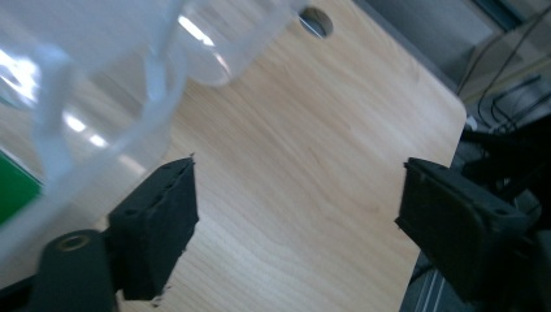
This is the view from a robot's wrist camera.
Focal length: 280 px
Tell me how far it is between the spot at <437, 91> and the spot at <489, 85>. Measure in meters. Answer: 1.086m
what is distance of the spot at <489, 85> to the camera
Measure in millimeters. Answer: 1200mm
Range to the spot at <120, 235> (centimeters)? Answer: 6.3cm
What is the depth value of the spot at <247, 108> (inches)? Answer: 11.0in
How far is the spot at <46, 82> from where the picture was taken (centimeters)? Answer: 22.3cm
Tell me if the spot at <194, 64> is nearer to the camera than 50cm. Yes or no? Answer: yes
